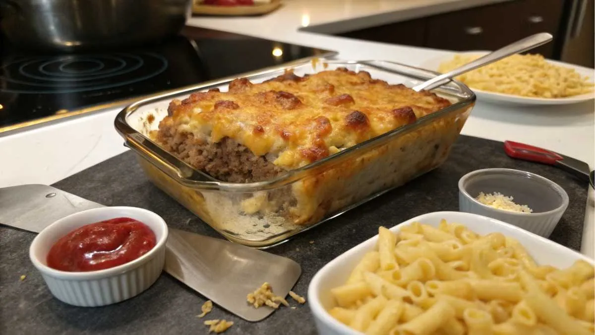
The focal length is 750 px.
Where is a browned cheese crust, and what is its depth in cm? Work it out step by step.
Pixel: (285, 121)
Edges: (157, 140), (445, 100)
Apparent span = √((445 − 157)² + (140 − 100)²) = 291 px
Real span ≈ 23.8 cm
Distance from the camera = focal length × real span / apparent span = 750 × 23.8 / 291 = 61.3 cm
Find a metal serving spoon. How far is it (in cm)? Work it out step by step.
Pixel: (488, 59)
Edges: (414, 90), (550, 34)
Apparent span = √((550 − 414)² + (90 − 34)²) = 147 px
Real span ≈ 14.9 cm
Distance from the camera = focal length × real span / apparent span = 750 × 14.9 / 147 = 76.0 cm
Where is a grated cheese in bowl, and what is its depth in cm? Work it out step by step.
Pixel: (502, 202)
Edges: (477, 196), (532, 211)
Apparent span = √((532 − 477)² + (211 − 196)²) = 57 px
Real span ≈ 4.6 cm
Distance from the camera = focal length × real span / apparent span = 750 × 4.6 / 57 = 60.5 cm
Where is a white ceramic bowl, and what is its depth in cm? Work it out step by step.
Pixel: (103, 278)
Edges: (37, 269), (164, 251)
Apparent span = √((164 − 37)² + (269 − 251)²) = 128 px
Real span ≈ 8.8 cm
Distance from the camera = focal length × real span / apparent span = 750 × 8.8 / 128 = 51.6 cm
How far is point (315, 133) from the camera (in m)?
0.578
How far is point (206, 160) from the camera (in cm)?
60.6
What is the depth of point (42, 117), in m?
0.741
